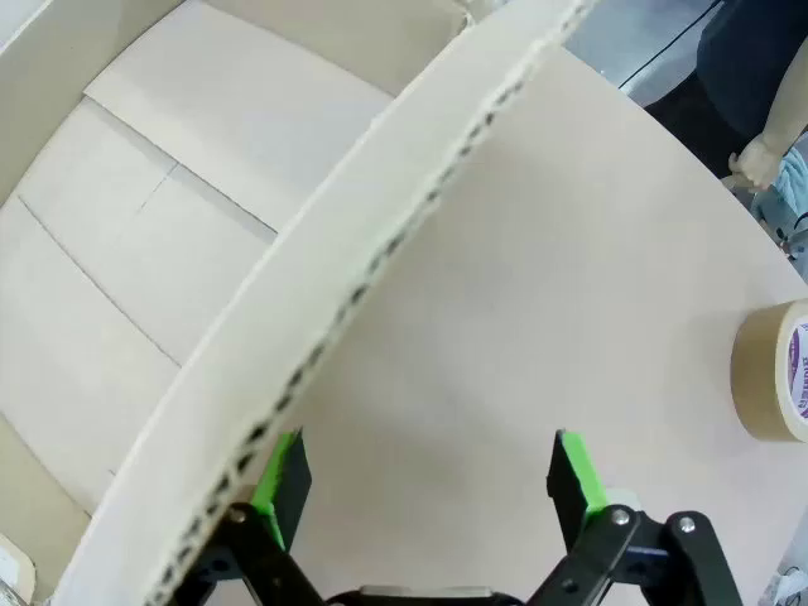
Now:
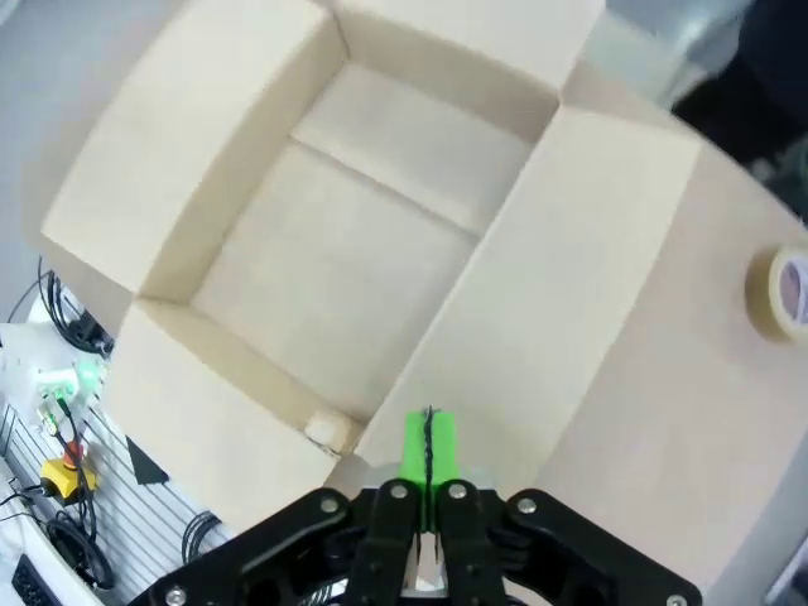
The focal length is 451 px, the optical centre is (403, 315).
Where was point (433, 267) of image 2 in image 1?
[232, 301]
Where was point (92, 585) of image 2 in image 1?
out of view
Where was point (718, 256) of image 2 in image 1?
[700, 318]
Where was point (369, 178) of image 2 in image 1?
[166, 154]
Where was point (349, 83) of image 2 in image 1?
[181, 28]
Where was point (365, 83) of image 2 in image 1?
[201, 28]
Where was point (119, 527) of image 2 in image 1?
out of view
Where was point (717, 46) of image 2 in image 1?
[666, 92]
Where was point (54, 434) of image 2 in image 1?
out of view
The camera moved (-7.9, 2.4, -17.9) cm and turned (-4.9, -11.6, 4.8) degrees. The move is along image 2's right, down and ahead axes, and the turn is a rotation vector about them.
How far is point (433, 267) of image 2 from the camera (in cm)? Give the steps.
Match in image 1: (232, 301)
Lens distortion: too large to triangulate
Depth by eye ≈ 44.4 cm
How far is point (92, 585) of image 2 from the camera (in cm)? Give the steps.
Match in image 1: out of view, so can't triangulate
Depth by eye ≈ 59.2 cm
